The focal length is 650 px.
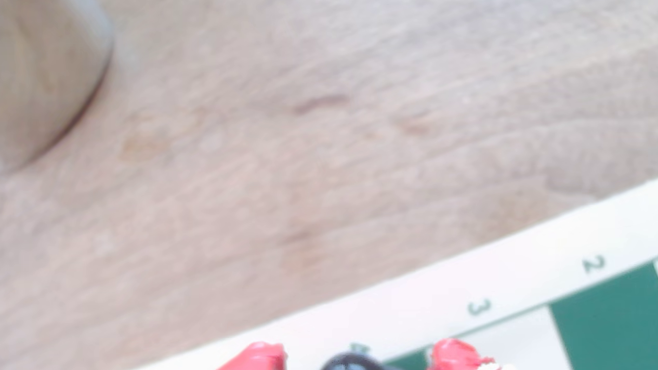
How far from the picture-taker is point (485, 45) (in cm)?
22.8

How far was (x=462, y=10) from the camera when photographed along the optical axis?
0.24m

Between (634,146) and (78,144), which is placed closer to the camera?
(634,146)

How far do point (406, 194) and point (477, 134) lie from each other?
0.03 m

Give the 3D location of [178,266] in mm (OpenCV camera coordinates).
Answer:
(-52, 27, 215)

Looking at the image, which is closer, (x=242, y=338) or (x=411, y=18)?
(x=242, y=338)

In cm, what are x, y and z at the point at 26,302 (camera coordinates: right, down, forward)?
(-12.2, 4.4, 22.5)

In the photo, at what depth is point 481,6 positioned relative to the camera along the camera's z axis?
0.779 feet

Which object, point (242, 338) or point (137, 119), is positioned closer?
point (242, 338)

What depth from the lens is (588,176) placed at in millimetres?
196

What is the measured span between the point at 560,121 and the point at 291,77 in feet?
0.33

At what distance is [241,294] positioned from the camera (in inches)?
8.06

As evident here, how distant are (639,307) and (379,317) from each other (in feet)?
0.26

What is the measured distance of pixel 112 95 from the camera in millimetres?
262

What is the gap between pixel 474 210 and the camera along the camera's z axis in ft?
0.66

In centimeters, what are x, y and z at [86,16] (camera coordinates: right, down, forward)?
(-10.9, -7.6, 25.5)

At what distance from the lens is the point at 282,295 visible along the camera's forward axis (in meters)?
0.20

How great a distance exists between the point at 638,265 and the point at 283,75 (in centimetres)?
14.6

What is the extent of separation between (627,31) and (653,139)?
0.05 meters

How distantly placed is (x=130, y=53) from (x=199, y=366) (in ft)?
0.48

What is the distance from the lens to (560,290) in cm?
18.0
